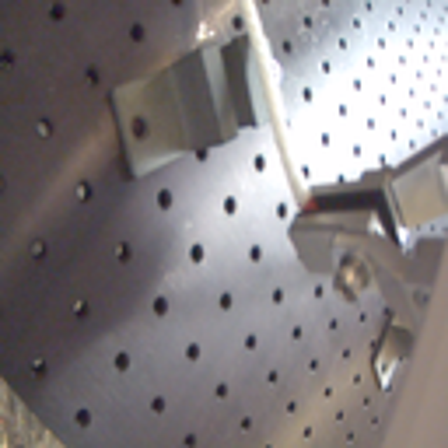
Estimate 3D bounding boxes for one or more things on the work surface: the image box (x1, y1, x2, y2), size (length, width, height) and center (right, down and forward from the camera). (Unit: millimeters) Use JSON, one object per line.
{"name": "metal bracket", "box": [112, 35, 266, 178], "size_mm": [53, 29, 29], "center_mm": [-14, -36, 146]}

